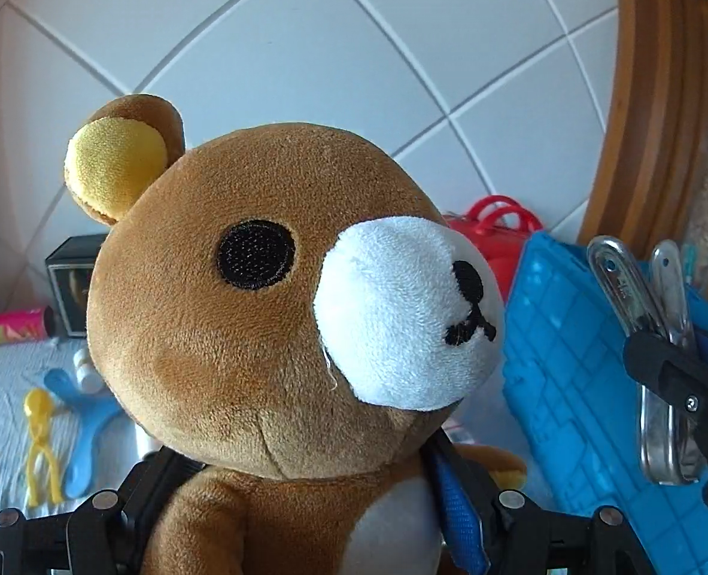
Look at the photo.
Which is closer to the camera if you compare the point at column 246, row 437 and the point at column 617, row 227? The point at column 246, row 437
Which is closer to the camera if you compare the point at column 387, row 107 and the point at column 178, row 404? The point at column 178, row 404
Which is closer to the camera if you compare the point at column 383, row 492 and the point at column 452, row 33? The point at column 383, row 492
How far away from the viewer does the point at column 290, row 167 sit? 7.9cm
